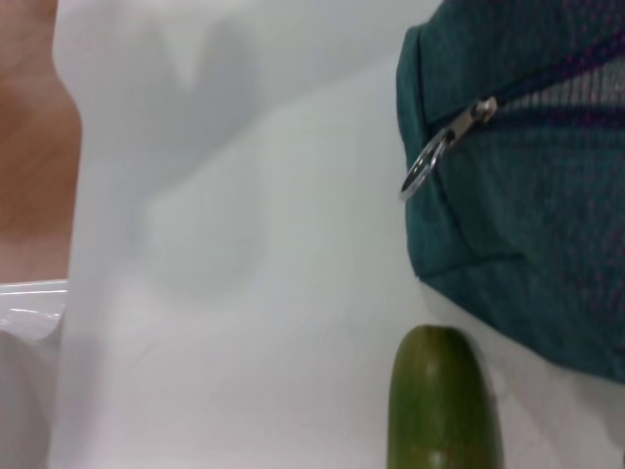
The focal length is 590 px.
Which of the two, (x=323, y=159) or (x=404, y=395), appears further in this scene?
(x=323, y=159)

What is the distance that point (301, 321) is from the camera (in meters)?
0.310

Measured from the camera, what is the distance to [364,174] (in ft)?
1.098

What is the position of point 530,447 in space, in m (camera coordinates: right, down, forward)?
(0.102, 0.102, 0.289)

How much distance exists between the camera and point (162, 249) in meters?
0.324

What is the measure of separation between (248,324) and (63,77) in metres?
0.190

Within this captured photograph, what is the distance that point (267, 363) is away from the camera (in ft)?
0.996

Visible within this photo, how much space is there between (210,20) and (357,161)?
0.132 m

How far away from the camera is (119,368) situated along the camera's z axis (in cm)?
30.5

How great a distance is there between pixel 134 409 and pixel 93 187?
0.413 feet

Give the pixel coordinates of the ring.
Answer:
[421,174]

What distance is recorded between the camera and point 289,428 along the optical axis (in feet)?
0.963

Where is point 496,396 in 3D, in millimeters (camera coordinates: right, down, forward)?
(88, 79, 296)

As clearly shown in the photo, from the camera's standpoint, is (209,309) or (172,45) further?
(172,45)

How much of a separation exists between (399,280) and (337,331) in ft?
0.141

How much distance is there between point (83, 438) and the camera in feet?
0.967

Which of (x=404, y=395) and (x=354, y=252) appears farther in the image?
(x=354, y=252)

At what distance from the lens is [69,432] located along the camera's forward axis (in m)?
0.296
